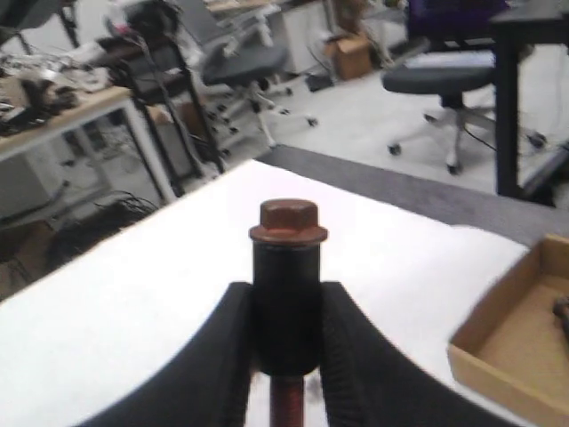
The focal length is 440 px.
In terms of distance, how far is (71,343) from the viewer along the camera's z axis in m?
0.50

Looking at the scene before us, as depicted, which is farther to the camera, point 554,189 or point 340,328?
point 554,189

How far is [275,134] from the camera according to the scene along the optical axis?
2.80 m

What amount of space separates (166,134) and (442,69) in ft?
4.81

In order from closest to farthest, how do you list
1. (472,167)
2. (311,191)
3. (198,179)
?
(311,191) < (472,167) < (198,179)

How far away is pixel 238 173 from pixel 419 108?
6.514 feet

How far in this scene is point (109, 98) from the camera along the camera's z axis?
1635 mm

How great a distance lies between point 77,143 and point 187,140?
126.1cm

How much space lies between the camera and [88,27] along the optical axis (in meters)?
3.00

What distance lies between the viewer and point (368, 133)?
241.9 cm

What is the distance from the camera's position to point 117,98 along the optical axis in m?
1.65

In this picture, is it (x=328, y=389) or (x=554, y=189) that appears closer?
(x=328, y=389)

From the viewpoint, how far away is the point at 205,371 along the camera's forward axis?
0.07m

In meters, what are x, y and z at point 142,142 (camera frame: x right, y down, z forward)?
(-0.587, -0.207, 1.803)

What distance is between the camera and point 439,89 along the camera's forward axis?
5.348 feet

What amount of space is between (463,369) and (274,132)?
259.9 centimetres

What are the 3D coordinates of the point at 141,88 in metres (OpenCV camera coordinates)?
(-0.673, -0.491, 2.056)

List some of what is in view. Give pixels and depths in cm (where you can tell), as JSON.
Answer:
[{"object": "box", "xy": [498, 365]}, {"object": "black sleeve", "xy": [286, 277], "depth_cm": 10.5}, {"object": "copper bolt", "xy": [289, 218], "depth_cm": 10.7}]
